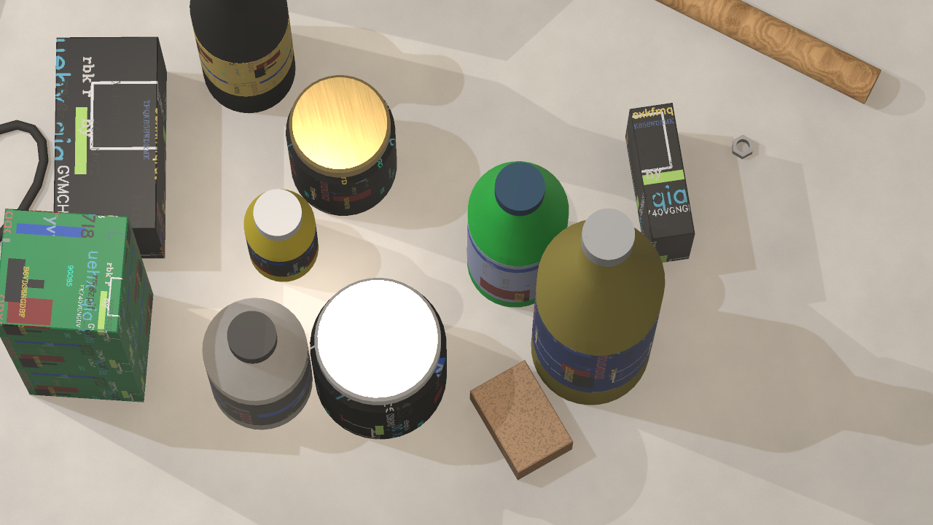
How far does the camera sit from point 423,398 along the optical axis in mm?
2461

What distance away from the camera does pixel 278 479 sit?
2.535 metres

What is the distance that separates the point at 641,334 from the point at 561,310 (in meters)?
0.058

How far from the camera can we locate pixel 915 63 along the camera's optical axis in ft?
8.531

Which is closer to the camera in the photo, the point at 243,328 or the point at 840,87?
the point at 243,328

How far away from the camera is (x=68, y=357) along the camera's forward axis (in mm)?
2425

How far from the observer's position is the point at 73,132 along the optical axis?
2505 millimetres

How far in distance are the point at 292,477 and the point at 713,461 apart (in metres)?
0.267

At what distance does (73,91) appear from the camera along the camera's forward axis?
2511mm

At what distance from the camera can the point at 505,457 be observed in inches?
99.67

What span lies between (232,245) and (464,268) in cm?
15.0

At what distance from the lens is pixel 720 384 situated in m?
2.550

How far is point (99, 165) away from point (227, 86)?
10.0 centimetres

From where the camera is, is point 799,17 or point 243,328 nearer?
point 243,328

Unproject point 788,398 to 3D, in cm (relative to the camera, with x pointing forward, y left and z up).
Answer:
(254.8, -20.5, -8.6)

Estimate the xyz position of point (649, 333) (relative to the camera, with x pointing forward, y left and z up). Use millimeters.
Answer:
(2414, -110, -43)

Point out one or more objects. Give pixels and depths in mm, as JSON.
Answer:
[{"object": "jar", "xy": [379, 358], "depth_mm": 2439}]
